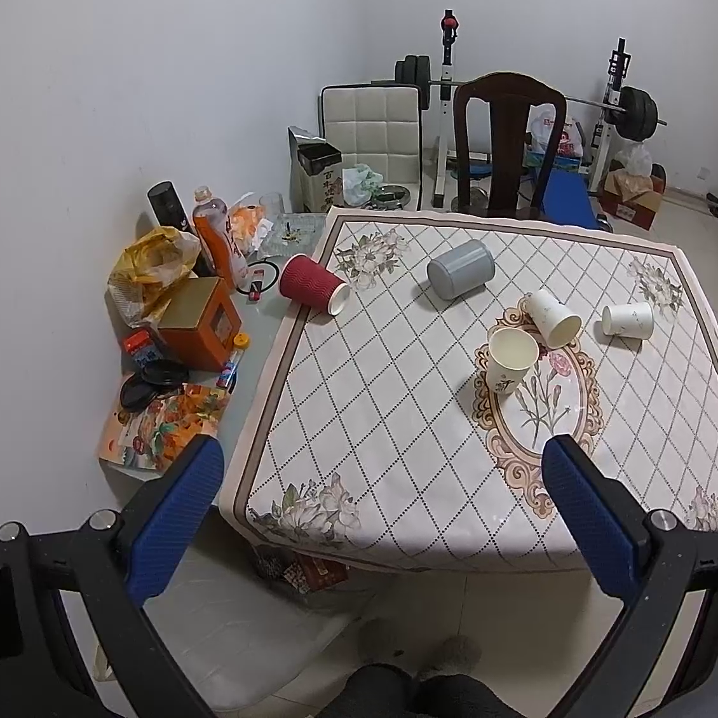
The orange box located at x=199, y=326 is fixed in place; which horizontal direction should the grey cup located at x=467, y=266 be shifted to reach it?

left

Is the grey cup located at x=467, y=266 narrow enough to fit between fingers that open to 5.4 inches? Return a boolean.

true

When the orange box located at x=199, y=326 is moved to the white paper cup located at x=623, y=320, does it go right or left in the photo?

right

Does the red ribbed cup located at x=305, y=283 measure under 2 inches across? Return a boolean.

false

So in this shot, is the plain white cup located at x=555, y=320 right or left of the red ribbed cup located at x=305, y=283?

right

